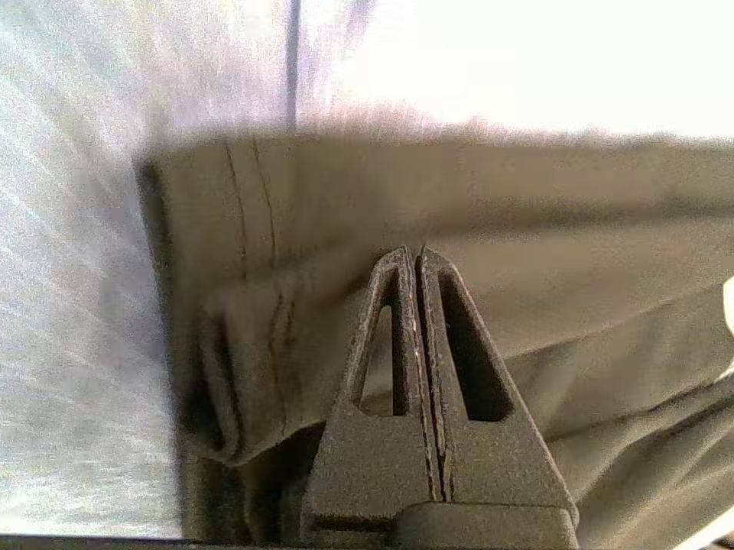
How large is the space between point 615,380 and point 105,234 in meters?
0.201

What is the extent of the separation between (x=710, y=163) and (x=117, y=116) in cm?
25.7

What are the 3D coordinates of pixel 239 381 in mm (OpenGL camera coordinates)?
(-29, -24, -112)

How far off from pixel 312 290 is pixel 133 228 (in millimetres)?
41

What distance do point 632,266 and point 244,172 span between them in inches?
6.52

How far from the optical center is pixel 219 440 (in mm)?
115

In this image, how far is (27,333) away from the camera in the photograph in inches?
3.77

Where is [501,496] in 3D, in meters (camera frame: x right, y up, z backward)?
(0.019, -0.031, -0.069)

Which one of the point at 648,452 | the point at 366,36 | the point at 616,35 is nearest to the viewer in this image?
the point at 366,36

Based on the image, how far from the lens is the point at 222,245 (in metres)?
0.110

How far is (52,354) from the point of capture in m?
0.099

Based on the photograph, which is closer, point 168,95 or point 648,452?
point 168,95

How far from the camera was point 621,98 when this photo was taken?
0.195 meters

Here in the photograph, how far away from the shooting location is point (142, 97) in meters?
0.102

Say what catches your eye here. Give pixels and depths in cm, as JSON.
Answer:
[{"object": "hemmed cloth", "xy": [567, 305], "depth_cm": 18.1}]

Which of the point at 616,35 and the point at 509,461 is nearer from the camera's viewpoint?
the point at 509,461

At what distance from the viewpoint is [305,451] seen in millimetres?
133

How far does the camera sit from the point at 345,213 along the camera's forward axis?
127 millimetres
